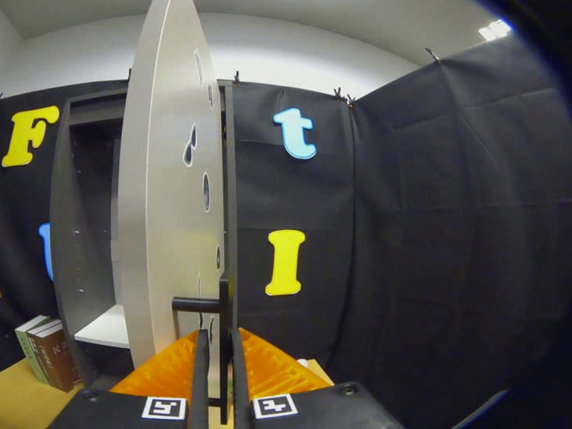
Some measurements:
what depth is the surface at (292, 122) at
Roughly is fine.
90 centimetres.
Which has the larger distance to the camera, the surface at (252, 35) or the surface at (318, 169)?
The surface at (252, 35).
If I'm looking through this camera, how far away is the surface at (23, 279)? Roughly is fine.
49 centimetres.
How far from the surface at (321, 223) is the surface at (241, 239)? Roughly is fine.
31 centimetres.
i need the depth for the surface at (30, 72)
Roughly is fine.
49 centimetres.
